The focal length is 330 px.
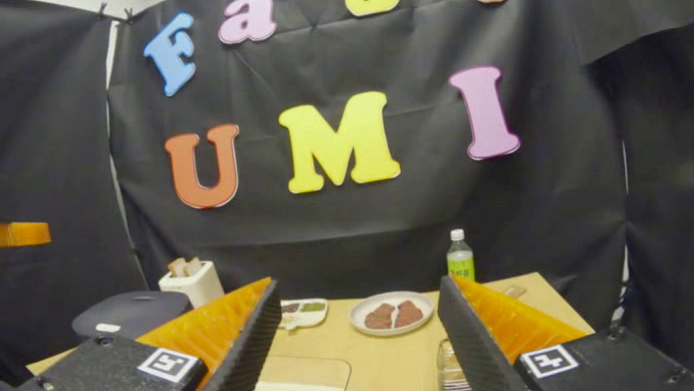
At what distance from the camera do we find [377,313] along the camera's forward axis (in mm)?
752

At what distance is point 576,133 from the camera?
79.6cm

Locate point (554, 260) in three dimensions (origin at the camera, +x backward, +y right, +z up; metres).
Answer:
(-0.877, 0.675, -0.268)

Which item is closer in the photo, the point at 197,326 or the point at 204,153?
the point at 197,326

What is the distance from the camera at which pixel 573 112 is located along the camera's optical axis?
2.589 feet

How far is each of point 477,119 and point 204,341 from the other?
0.93m

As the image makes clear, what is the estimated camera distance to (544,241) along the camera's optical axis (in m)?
0.88

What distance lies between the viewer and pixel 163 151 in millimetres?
1041

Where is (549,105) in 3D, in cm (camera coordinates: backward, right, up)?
(-81.2, 63.1, 29.7)

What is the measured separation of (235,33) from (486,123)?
2.992 ft

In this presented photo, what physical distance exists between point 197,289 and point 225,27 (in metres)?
0.98

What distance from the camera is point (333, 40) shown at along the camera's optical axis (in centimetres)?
92.2

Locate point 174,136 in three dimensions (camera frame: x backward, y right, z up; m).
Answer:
(-1.015, -0.623, 0.222)

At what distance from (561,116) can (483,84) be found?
0.28 m

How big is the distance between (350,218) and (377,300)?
295 mm

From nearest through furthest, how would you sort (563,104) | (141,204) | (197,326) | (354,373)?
(197,326) → (354,373) → (563,104) → (141,204)

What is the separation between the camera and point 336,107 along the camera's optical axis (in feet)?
3.17

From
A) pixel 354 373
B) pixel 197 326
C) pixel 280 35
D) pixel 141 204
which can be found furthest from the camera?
pixel 141 204

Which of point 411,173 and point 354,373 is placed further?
point 411,173

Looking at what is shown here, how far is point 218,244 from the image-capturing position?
1031mm

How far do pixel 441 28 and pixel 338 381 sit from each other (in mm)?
1096

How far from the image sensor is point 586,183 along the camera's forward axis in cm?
81.1
